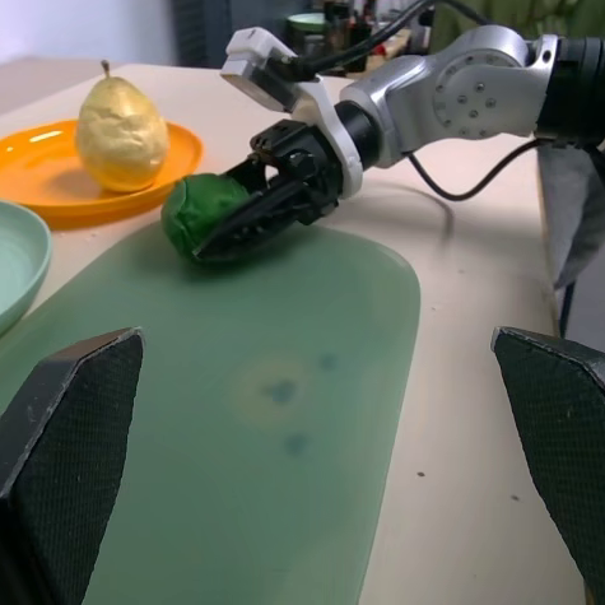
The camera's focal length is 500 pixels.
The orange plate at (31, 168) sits 44.6 cm from the camera.
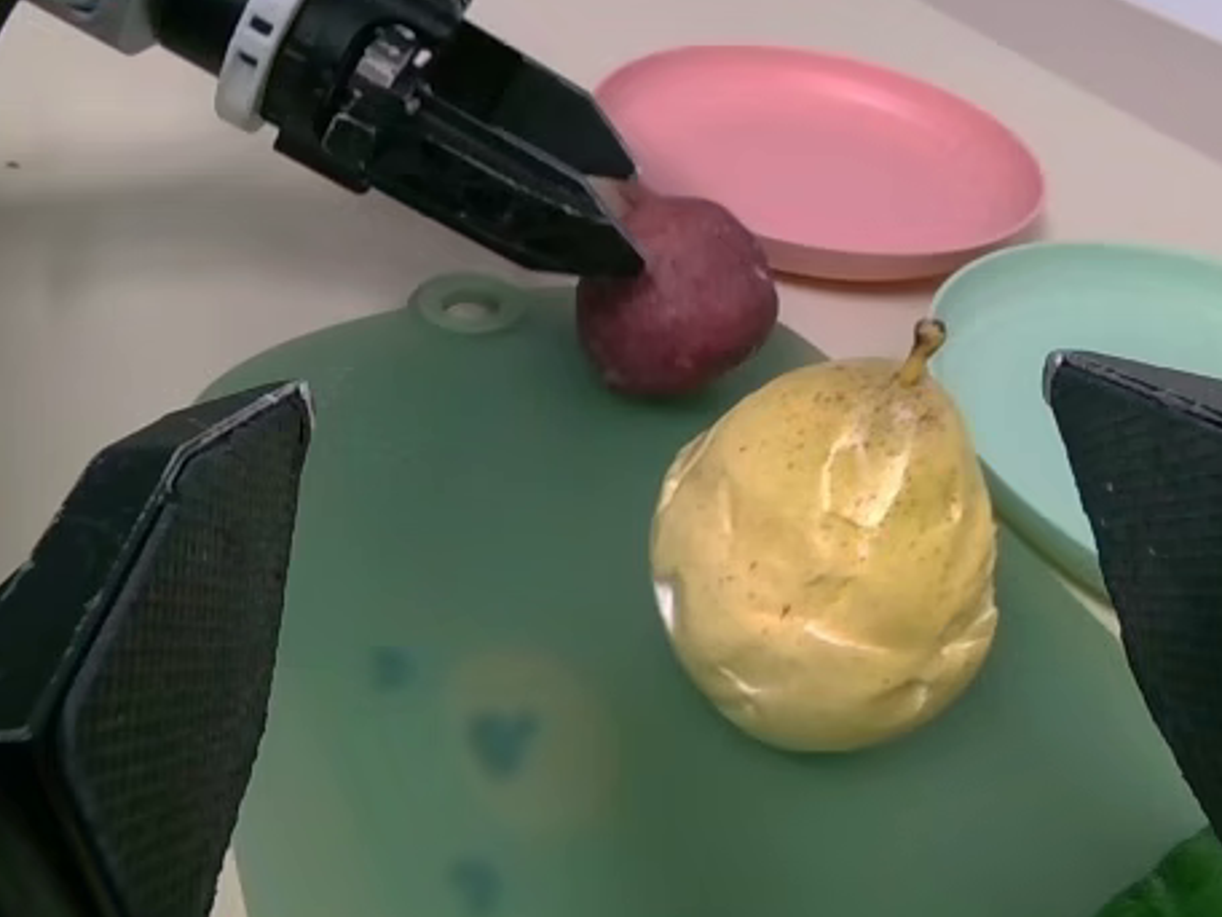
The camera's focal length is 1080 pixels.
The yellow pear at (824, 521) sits 19.4 cm from the camera.
